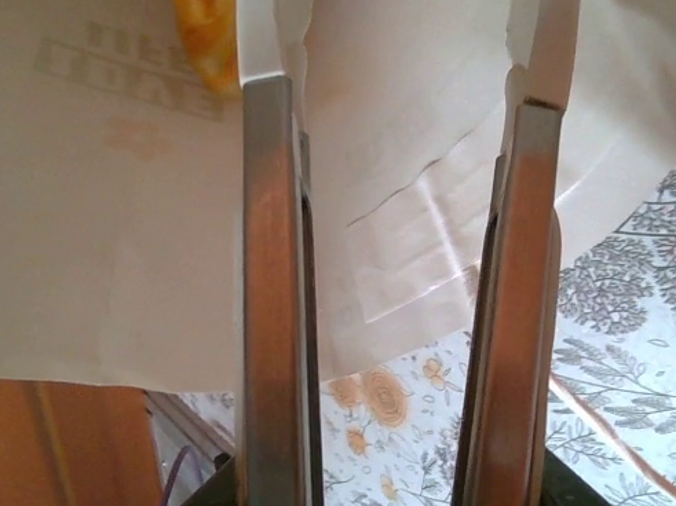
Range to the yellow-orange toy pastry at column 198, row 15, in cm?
22.2 cm
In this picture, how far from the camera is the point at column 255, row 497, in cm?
7.0 cm
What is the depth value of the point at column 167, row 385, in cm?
16.8 cm
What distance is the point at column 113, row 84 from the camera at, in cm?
22.1 cm
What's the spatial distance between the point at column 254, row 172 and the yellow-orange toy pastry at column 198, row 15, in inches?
6.6 in
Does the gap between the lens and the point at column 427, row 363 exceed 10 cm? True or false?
True
